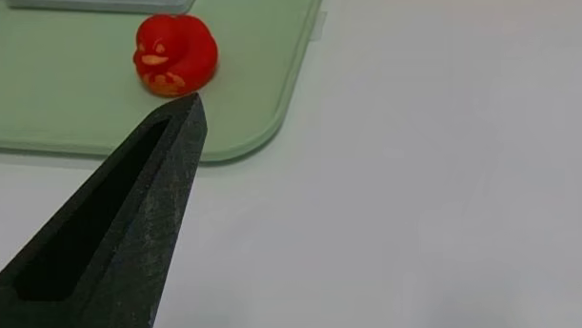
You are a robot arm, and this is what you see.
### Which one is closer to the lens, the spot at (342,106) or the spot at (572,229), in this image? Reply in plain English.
The spot at (572,229) is nearer.

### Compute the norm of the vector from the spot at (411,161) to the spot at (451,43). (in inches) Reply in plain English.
My estimate is 3.8 inches.

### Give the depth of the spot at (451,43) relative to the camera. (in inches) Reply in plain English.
Approximately 13.9 inches.

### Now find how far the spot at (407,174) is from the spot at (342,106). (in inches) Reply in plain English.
approx 2.3 inches

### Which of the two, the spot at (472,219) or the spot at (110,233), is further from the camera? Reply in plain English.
It would be the spot at (472,219).

